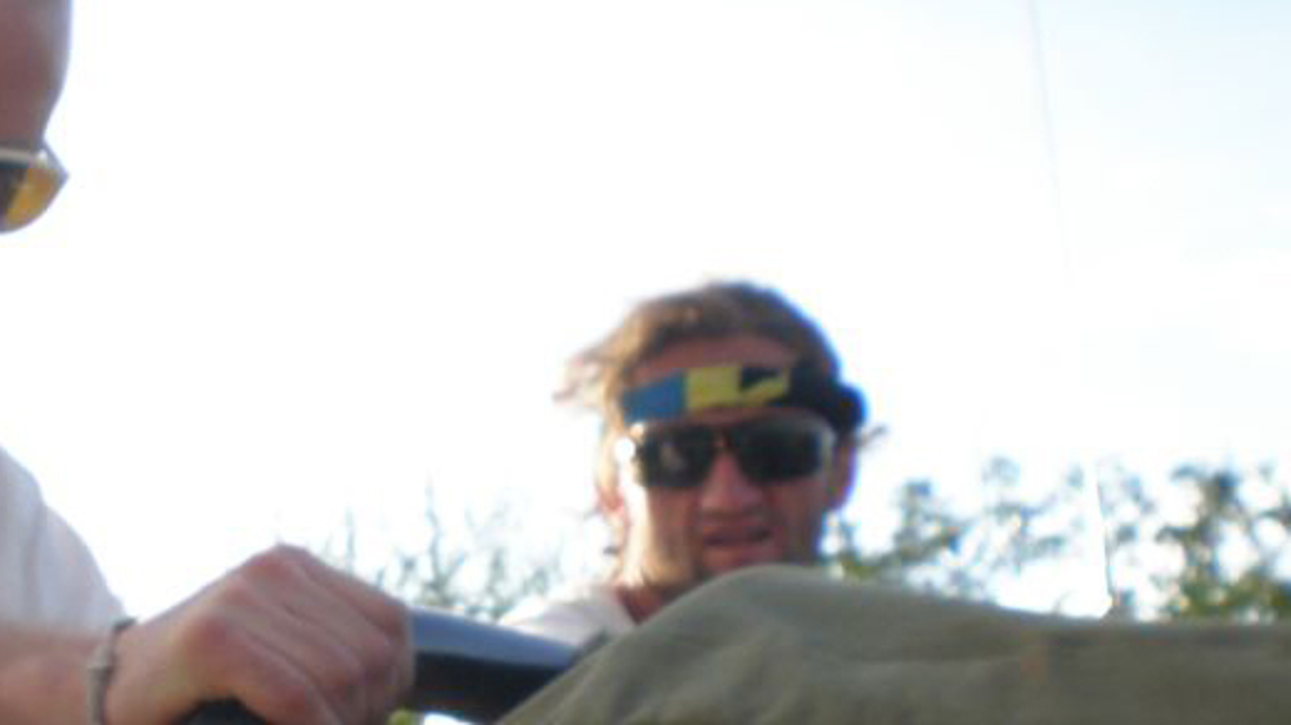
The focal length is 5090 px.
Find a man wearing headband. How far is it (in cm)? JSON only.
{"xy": [676, 527], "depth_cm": 370.4}
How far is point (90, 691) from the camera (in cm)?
229.5
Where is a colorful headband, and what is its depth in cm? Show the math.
Position in the image: (743, 393)
Endpoints: (621, 393), (860, 396)
Size in the image = sqrt((860 - 621)^2 + (396 - 393)^2) = 239 px
Real size ≈ 17.5 cm
Distance from the camera = focal length * real size / size in the image = 5090 * 17.5 / 239 = 372.7 cm
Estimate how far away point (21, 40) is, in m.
2.97
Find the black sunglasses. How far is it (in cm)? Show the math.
Position in the image: (743, 443)
Endpoints: (621, 455), (837, 443)
Size in the image = sqrt((837 - 621)^2 + (455 - 443)^2) = 216 px
Real size ≈ 15.9 cm
Distance from the camera = focal length * real size / size in the image = 5090 * 15.9 / 216 = 374.7 cm
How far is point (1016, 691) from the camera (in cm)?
193.7
